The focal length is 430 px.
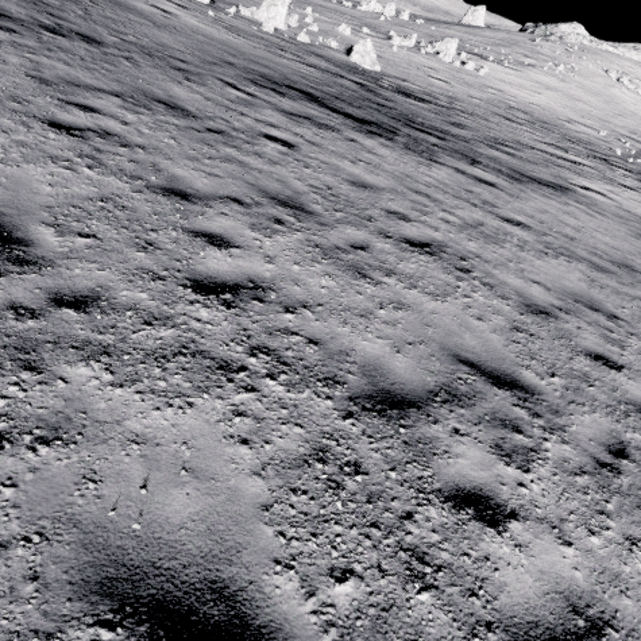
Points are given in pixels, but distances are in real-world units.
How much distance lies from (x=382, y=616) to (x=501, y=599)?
0.96 metres

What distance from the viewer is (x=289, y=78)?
48.6ft

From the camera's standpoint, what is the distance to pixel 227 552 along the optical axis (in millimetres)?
2672

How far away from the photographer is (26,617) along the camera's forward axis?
6.91ft

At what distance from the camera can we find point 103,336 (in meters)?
3.63

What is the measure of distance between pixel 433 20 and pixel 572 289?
64844 millimetres

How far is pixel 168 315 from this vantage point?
4093 millimetres

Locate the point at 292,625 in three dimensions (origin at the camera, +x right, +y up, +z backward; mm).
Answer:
(-170, -1782, -2497)

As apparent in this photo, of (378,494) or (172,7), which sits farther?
(172,7)

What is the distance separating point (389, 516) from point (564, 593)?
143cm

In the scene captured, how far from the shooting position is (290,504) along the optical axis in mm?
3066

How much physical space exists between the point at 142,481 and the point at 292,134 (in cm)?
896

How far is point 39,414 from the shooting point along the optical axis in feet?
9.57

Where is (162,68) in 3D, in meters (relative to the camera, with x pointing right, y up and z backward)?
(-3.94, 6.26, -10.65)

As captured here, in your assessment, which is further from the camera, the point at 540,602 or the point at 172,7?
the point at 172,7

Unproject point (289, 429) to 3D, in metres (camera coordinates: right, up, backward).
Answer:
(-0.26, -0.91, -3.56)

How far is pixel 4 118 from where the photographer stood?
6.01 meters

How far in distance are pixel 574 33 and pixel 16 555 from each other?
258 feet

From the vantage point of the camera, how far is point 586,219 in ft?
44.2

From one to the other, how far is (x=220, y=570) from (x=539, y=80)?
48.9 metres

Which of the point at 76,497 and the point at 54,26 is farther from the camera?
the point at 54,26

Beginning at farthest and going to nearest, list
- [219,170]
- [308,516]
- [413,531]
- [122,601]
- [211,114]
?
[211,114], [219,170], [413,531], [308,516], [122,601]

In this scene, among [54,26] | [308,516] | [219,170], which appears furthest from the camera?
[54,26]
